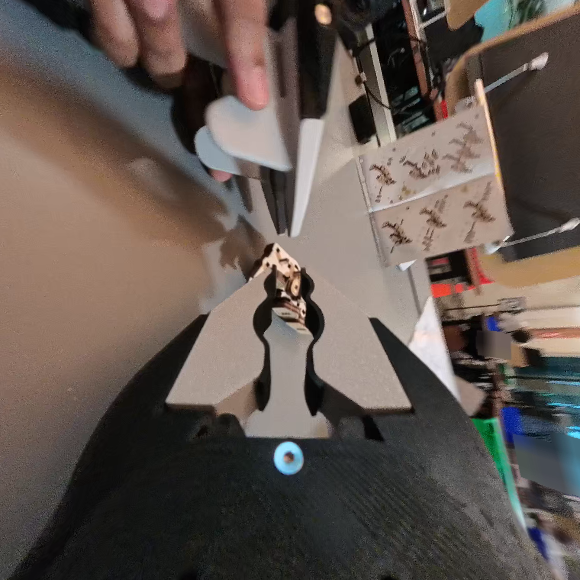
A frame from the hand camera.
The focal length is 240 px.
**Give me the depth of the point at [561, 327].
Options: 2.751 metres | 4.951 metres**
4.951 metres

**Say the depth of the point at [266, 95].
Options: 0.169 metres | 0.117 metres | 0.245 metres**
0.117 metres

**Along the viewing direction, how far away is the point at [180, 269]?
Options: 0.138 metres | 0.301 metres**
0.138 metres

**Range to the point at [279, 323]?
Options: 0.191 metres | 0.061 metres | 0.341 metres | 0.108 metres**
0.191 metres

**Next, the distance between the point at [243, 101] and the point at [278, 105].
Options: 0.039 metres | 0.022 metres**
0.022 metres

